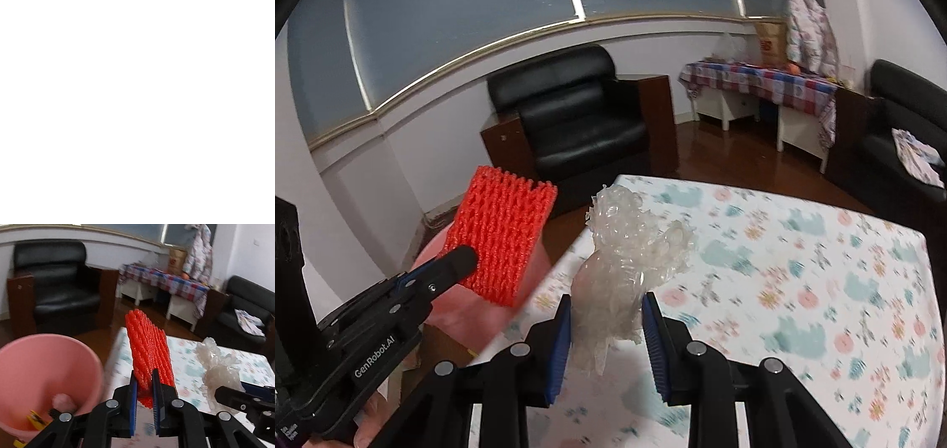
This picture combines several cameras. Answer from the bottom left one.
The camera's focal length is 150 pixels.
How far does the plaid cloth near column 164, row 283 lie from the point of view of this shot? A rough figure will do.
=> ~67 in
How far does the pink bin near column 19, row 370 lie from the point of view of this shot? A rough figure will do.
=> ~10 in
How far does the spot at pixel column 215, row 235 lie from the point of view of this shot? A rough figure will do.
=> ~62 in
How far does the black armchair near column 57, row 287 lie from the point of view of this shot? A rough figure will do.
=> ~46 in
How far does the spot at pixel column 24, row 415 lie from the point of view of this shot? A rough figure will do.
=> ~10 in
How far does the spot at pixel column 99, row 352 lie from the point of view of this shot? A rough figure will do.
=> ~43 in
